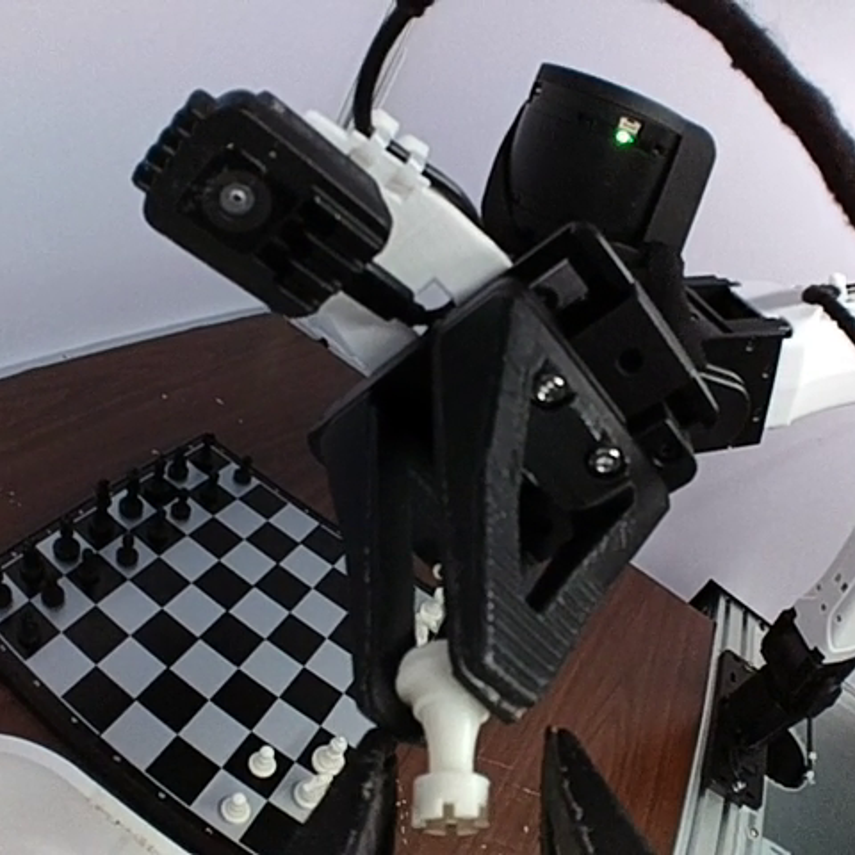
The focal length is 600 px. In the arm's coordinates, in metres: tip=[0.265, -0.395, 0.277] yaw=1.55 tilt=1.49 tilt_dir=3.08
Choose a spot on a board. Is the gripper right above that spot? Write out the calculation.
Board: at (182, 659)
Spot straight below the gripper: (471, 755)
Offset right in the picture ≈ -0.086 m
Offset up in the picture ≈ 0.163 m
Picture right, in the arm's axes = (cos(yaw), sin(yaw)) = (cos(1.55), sin(1.55)) = (0.021, 1.000)
Picture up, in the arm's axes = (-sin(yaw), cos(yaw)) = (-1.000, 0.021)
Move = offset right * picture right + offset up * picture up = -0.086 * (0.021, 1.000) + 0.163 * (-1.000, 0.021) = (-0.165, -0.083) m
Target = tip + move = (0.265, -0.395) + (-0.165, -0.083) = (0.100, -0.478) m
Distance to move = sqrt((-0.165)^2 + (-0.083)^2) = 0.185 m
Lined up (within 0.02 m)? 0.185 >= 0.02, so no
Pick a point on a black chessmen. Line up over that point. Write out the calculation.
Black chessmen: at (66, 547)
Spot straight below the gripper: (471, 755)
Offset right in the picture ≈ -0.189 m
Offset up in the picture ≈ 0.201 m
Picture right, in the arm's axes = (cos(yaw), sin(yaw)) = (cos(1.55), sin(1.55)) = (0.021, 1.000)
Picture up, in the arm's axes = (-sin(yaw), cos(yaw)) = (-1.000, 0.021)
Move = offset right * picture right + offset up * picture up = -0.189 * (0.021, 1.000) + 0.201 * (-1.000, 0.021) = (-0.205, -0.185) m
Target = tip + move = (0.265, -0.395) + (-0.205, -0.185) = (0.060, -0.580) m
Distance to move = sqrt((-0.205)^2 + (-0.185)^2) = 0.276 m
Lined up before the move (within 0.02 m)? 0.276 >= 0.02, so no
